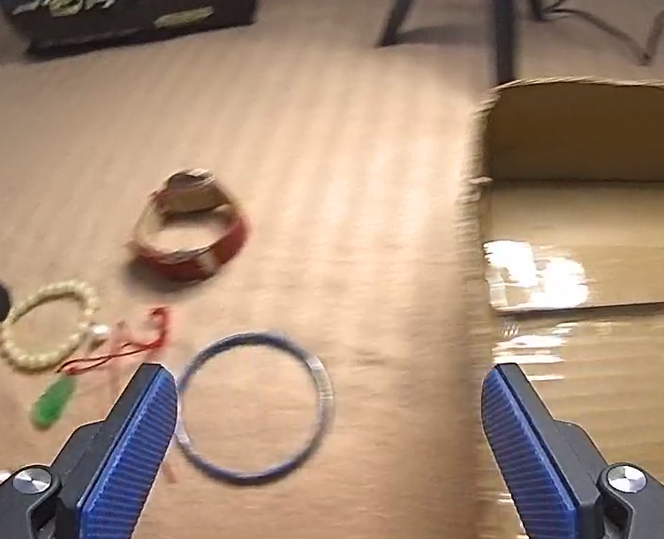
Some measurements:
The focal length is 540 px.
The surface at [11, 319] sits 0.27m from the camera.
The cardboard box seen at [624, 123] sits 0.23m from the camera.
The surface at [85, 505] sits 0.07m from the camera.
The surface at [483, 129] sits 0.23m from the camera.
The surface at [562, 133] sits 0.24m from the camera.
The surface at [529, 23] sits 0.36m from the camera.
